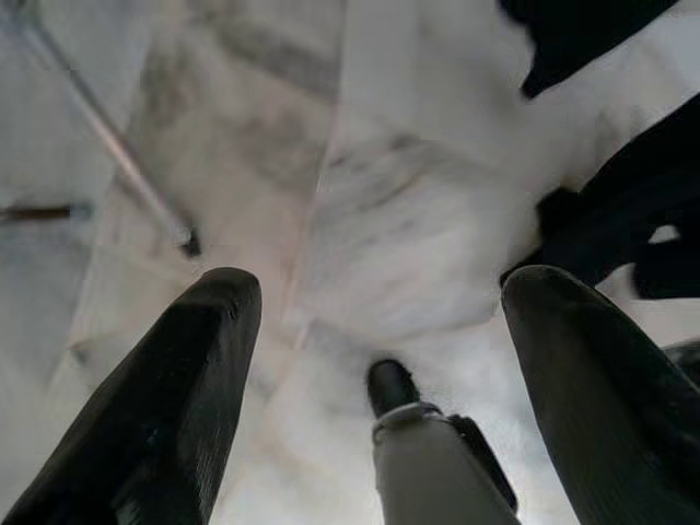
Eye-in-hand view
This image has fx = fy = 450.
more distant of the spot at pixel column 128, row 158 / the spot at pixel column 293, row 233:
the spot at pixel column 293, row 233
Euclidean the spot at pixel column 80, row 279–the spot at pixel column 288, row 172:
0.347 m
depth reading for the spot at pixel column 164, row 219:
0.584 m
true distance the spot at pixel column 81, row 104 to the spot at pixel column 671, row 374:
0.526 m
